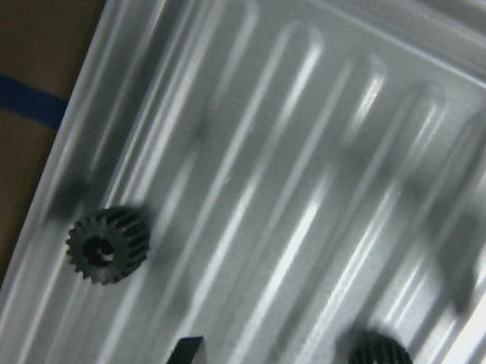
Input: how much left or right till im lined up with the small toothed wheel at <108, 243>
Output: left: 7.2 cm
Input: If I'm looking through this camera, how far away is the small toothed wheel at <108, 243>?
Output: 14.6 cm
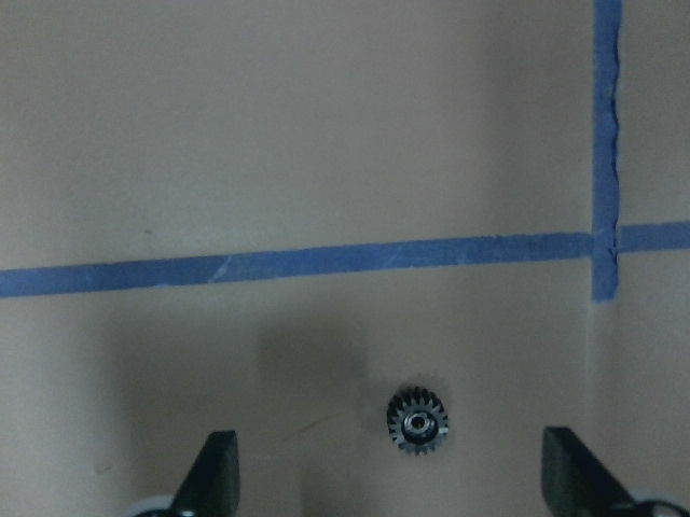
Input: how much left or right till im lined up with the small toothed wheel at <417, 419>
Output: right: 1.3 cm
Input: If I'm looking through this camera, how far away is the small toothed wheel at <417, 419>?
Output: 18.4 cm
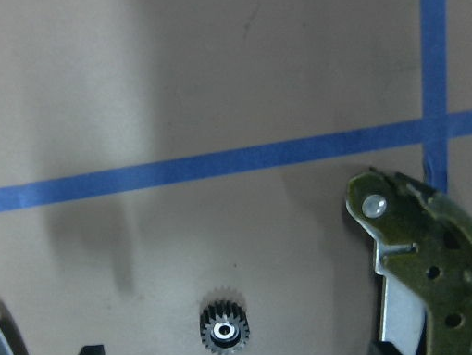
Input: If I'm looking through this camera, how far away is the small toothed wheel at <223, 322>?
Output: 18.8 cm
